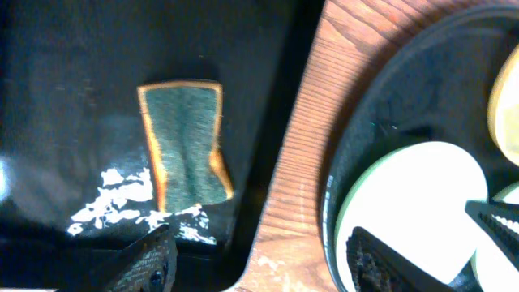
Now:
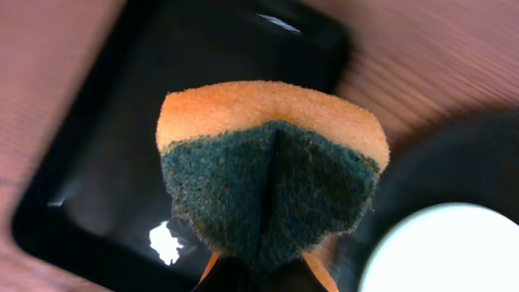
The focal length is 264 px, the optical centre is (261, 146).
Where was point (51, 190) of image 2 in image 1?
out of view
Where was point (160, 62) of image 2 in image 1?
out of view
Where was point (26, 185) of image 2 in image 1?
out of view
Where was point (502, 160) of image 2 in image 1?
[461, 58]
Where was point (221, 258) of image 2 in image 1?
on the gripper
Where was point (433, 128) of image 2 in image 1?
[402, 34]
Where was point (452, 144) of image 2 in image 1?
[419, 49]
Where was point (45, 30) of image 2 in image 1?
out of view
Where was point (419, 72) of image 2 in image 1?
out of view
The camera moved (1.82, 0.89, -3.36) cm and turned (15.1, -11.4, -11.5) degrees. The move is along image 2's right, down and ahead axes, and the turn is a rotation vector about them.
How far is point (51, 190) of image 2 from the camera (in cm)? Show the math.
Same point in image 1: out of view, so can't triangulate
Depth by eye: about 22.7 cm
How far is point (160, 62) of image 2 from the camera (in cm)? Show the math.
Same point in image 1: out of view, so can't triangulate
Depth by eye: about 23.7 cm
